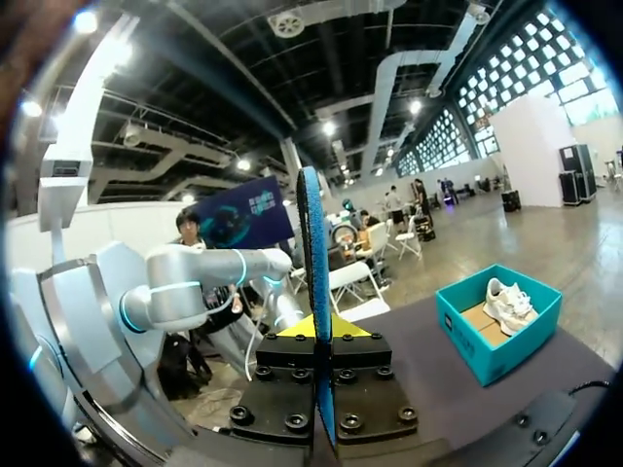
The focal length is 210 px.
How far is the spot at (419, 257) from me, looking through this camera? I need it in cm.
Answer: 364
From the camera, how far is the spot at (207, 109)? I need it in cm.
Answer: 369
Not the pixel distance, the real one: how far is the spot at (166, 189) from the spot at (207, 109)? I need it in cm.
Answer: 328
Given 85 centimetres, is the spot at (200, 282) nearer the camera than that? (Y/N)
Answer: Y
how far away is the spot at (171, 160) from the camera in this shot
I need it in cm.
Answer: 440
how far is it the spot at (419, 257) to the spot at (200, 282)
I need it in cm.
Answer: 387
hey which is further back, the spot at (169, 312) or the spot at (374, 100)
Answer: spot at (374, 100)
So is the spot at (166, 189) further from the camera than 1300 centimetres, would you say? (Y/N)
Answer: N
